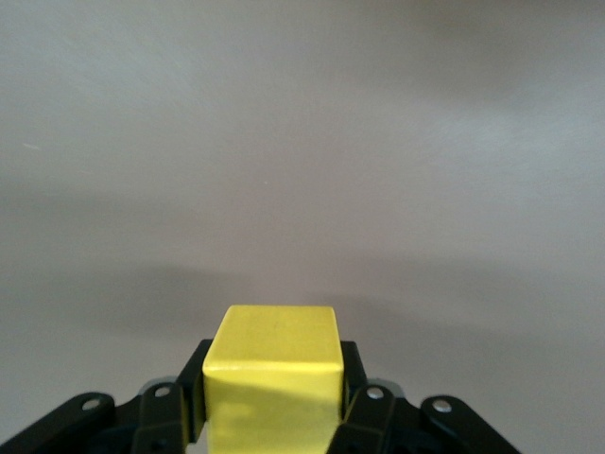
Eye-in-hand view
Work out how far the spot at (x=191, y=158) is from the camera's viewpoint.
About 273mm from the camera.
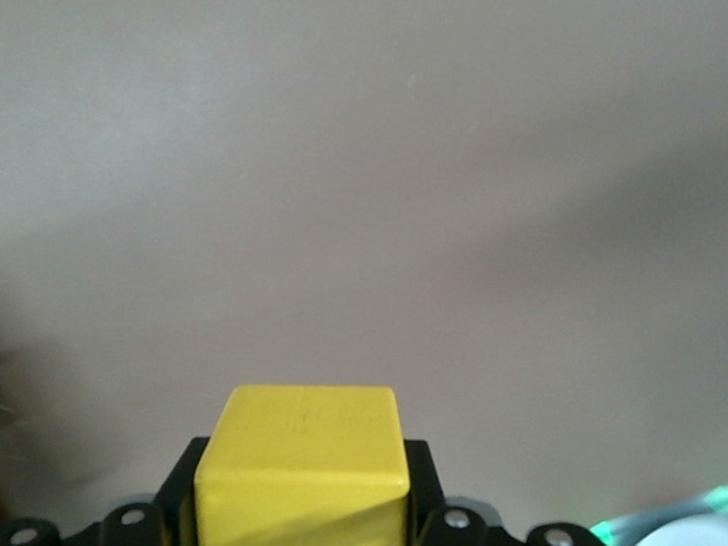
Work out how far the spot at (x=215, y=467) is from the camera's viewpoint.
About 136mm from the camera.
